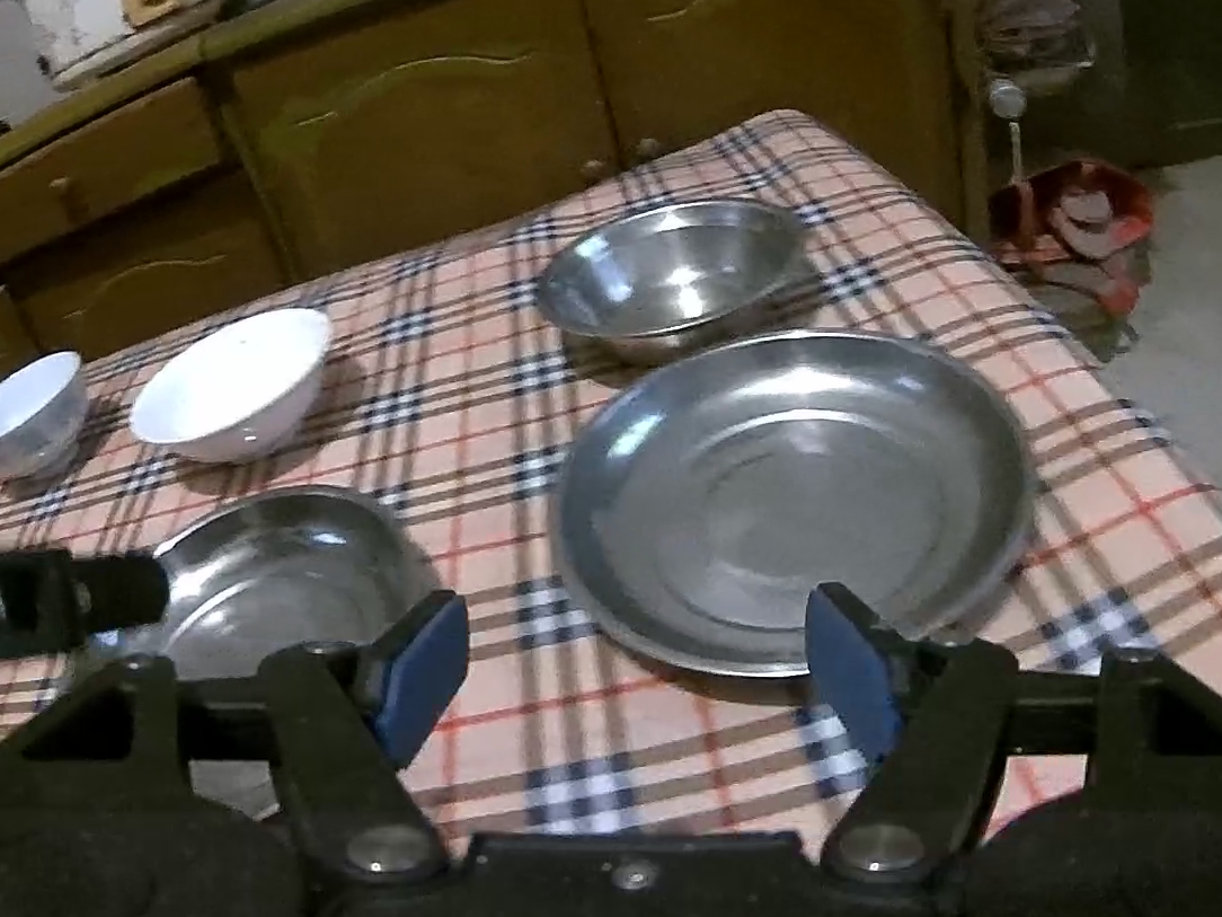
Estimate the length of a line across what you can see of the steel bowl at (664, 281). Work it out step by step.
Physical size ≈ 16.0 cm
Opposite edges: (553, 324), (802, 227)
Size in pixels = √((802 - 553)² + (324 - 227)²) = 267 px
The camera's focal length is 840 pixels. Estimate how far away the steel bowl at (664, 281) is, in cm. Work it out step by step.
Distance from the camera = focal length × physical size / size in pixels = 840 × 16.0 / 267 = 50.3 cm
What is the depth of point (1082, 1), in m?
1.208
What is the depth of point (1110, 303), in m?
1.029
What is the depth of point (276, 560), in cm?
41.1
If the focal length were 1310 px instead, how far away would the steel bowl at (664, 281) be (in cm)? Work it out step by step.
Distance from the camera = focal length × physical size / size in pixels = 1310 × 16.0 / 267 = 78.5 cm
